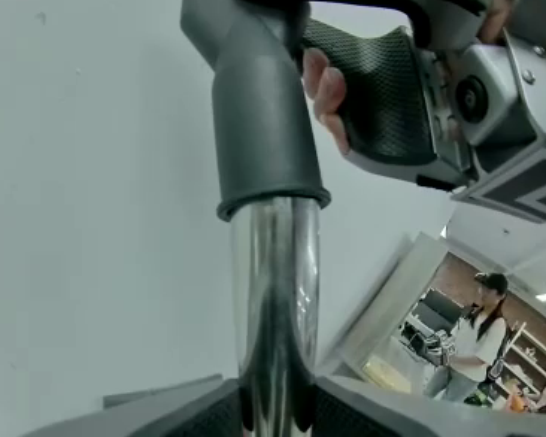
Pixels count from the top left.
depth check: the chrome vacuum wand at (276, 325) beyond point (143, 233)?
No

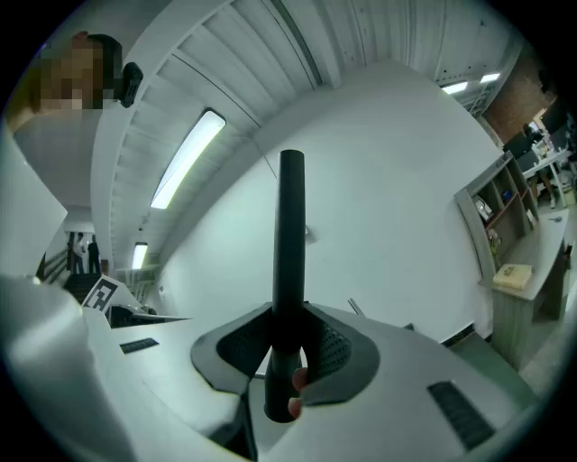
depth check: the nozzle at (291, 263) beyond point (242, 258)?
No

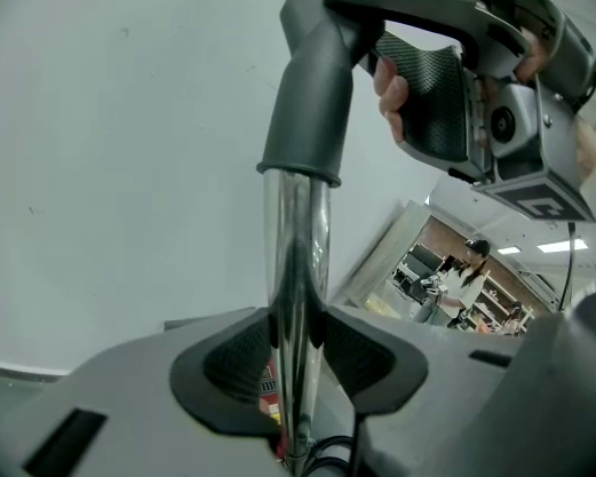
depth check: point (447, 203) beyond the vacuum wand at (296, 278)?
Yes

